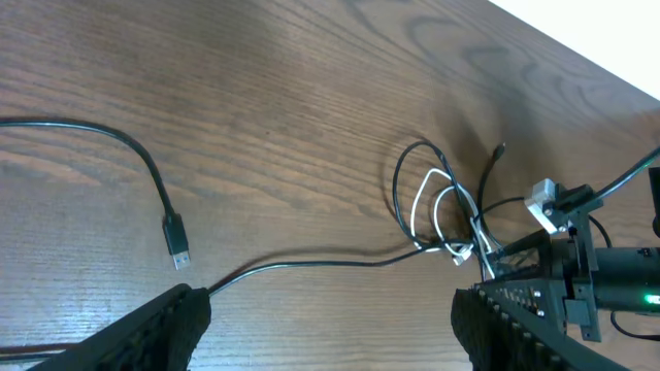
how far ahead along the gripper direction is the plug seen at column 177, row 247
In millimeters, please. 160mm
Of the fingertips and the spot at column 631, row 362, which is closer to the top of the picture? the fingertips
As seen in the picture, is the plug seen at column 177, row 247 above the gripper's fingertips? yes
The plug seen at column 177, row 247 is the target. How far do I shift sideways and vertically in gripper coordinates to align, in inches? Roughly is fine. 5in left and 4in down
